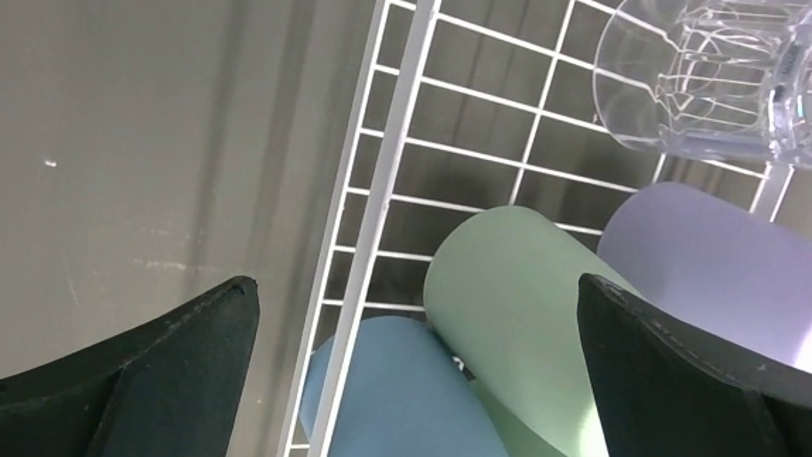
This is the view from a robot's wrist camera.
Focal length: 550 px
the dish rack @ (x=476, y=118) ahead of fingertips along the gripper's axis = 14.9 cm
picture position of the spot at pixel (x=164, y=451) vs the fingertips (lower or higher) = lower
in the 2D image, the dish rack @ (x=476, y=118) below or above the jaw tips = above
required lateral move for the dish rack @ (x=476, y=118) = right
